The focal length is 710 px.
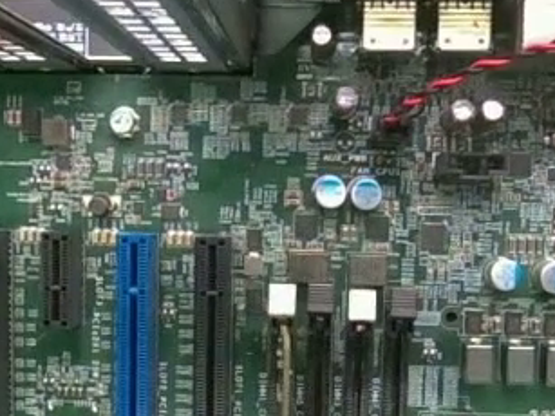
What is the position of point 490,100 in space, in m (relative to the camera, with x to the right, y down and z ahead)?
(0.052, -0.026, 0.175)

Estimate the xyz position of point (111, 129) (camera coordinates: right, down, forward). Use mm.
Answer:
(-45, -21, 193)

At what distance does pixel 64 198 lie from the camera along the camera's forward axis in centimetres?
19.4

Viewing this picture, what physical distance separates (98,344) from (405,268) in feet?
0.28

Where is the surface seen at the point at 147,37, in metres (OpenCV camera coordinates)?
(-0.027, -0.035, 0.150)

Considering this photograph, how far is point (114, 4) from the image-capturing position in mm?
127

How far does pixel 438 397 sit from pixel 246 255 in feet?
0.21

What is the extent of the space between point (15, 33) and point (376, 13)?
3.24 inches

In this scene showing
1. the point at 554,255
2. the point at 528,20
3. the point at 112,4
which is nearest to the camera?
the point at 112,4

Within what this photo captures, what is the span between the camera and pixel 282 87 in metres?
0.19

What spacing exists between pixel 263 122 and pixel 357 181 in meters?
0.03

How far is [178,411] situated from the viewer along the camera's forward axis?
19.2 cm

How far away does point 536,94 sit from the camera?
185 millimetres

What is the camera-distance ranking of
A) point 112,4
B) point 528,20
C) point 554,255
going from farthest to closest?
point 554,255 → point 528,20 → point 112,4

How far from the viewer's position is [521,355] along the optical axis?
0.590ft

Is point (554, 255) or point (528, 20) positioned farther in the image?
point (554, 255)

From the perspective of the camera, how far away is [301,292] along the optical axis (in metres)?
0.18

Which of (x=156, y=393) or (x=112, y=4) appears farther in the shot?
(x=156, y=393)

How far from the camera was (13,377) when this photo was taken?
0.20m

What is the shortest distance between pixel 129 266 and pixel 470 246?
0.294ft

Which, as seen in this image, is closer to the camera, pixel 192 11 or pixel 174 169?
pixel 192 11

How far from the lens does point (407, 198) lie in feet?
0.62

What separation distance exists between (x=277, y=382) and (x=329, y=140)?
0.217ft
